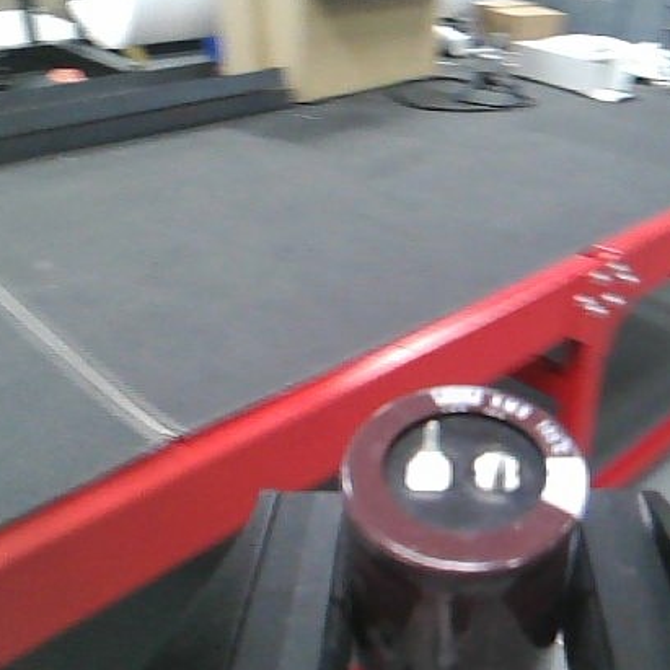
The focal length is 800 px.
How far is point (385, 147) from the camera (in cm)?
130.7
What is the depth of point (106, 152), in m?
1.244
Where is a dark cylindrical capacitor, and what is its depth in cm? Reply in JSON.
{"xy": [462, 512], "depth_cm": 9.8}
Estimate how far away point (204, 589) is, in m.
0.093
